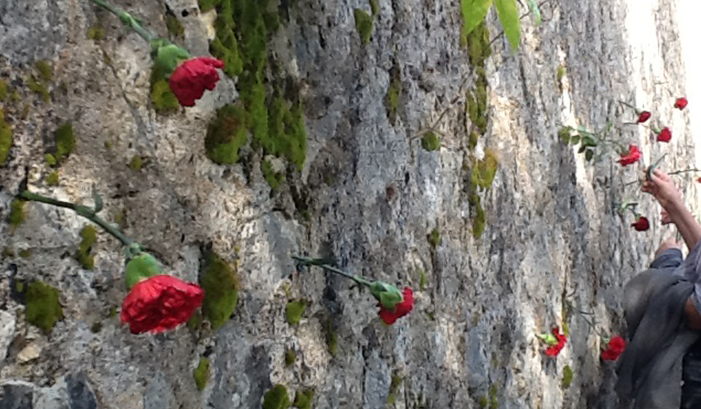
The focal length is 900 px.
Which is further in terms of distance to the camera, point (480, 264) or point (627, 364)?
point (627, 364)

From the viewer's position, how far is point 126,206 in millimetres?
1270

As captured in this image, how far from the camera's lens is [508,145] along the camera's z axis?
2.56 metres

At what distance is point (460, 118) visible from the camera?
7.46 ft

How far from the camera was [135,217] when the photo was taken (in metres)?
1.29

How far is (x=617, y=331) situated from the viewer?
134 inches

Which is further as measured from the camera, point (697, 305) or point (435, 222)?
point (697, 305)

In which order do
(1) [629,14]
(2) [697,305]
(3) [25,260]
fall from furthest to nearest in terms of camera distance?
(1) [629,14], (2) [697,305], (3) [25,260]

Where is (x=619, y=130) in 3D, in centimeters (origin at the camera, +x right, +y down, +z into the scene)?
(107, -29, 362)

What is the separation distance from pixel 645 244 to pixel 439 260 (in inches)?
83.3

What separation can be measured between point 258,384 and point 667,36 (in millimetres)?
3910

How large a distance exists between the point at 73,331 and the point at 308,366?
556 mm

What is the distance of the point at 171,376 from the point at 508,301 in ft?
4.40

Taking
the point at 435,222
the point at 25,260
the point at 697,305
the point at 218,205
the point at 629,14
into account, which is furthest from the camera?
the point at 629,14

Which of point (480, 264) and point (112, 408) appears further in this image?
point (480, 264)

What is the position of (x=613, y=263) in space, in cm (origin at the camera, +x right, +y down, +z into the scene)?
(100, 22, 346)

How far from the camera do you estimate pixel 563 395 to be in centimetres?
281

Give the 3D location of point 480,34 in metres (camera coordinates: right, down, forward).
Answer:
(0.34, -0.45, 2.40)

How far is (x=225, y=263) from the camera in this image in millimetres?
1446

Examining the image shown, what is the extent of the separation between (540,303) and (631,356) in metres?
0.50

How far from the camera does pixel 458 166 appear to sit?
88.4 inches

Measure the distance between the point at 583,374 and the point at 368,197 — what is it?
1.51 metres

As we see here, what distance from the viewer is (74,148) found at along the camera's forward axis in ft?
3.93
